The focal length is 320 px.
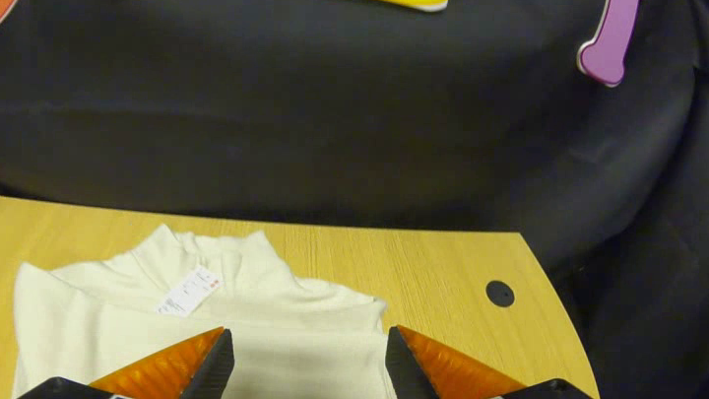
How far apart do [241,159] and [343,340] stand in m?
0.249

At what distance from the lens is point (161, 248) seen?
319 mm

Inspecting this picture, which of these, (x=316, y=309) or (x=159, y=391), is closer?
(x=159, y=391)

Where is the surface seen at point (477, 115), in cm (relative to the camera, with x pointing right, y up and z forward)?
(14.9, 11.4, 34.8)

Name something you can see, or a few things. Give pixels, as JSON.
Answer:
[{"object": "garment", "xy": [282, 379]}]

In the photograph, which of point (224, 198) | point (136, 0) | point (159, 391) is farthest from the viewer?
point (224, 198)

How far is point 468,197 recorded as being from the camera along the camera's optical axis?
1.428 feet

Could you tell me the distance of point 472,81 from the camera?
1.032 ft

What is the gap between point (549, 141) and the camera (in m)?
0.396

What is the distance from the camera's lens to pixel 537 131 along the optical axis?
382 mm

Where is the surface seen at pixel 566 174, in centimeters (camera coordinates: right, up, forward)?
(36.7, 5.0, 45.2)

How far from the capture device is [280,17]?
236 mm

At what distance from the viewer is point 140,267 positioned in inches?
11.40

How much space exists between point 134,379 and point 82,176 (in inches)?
14.72

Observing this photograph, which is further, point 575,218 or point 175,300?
point 575,218

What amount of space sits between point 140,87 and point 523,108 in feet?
1.484

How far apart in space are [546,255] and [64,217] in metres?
0.912

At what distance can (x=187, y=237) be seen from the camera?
0.341 metres
